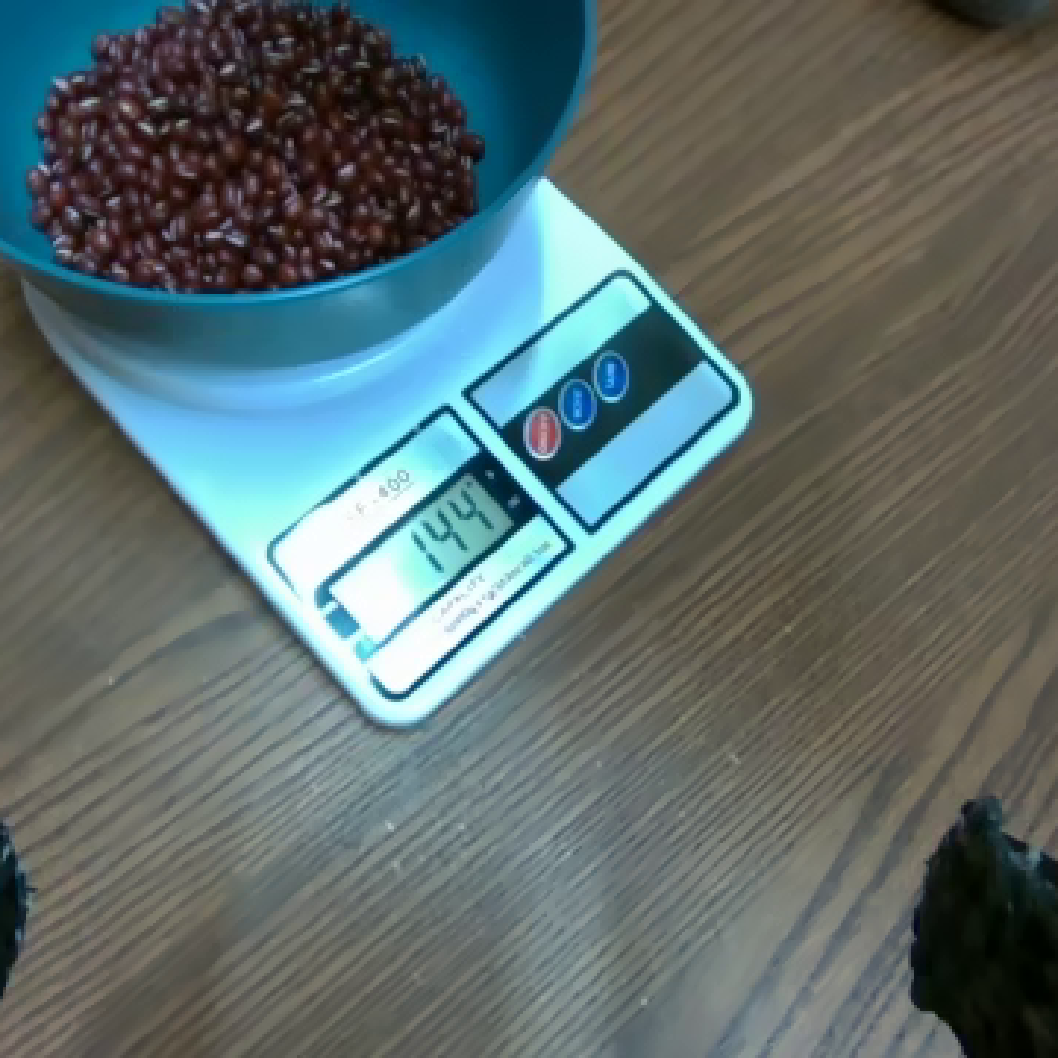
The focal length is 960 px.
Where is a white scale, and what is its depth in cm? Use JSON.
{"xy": [415, 480], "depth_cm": 27.0}
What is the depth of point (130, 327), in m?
0.213
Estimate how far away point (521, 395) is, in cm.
28.1
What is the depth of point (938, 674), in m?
0.282
